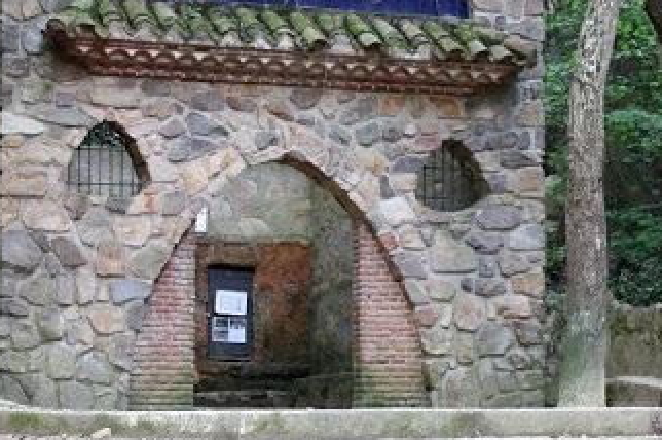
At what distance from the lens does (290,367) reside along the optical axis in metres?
16.5

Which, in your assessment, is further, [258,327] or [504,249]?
[258,327]

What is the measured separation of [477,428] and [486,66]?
6.59 metres

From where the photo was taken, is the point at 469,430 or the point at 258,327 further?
the point at 258,327

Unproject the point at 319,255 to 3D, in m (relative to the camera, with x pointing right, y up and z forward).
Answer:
(-0.11, -0.37, 16.51)

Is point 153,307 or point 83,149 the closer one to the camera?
point 153,307

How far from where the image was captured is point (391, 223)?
12250mm

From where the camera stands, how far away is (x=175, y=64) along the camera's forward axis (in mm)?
11615

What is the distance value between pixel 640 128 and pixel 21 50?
20.3 feet

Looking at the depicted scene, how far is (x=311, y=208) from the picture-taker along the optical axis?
55.3ft

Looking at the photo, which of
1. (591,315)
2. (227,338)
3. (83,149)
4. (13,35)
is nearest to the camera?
(591,315)

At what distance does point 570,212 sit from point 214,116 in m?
3.53

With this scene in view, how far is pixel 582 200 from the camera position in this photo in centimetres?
923

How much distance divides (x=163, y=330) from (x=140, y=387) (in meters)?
0.45

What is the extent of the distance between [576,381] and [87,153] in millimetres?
6529

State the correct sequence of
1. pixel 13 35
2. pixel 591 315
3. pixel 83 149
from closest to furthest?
pixel 591 315, pixel 13 35, pixel 83 149

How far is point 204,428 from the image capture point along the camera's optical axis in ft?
19.3

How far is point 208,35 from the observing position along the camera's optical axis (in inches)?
453

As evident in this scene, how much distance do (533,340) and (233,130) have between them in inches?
113

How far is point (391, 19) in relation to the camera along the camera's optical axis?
12.3m

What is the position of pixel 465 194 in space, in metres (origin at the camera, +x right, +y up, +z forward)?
(1.09, 0.21, 12.94)

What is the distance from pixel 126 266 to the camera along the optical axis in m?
11.6

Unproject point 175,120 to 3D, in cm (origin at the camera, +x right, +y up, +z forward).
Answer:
(-113, 73, 1179)
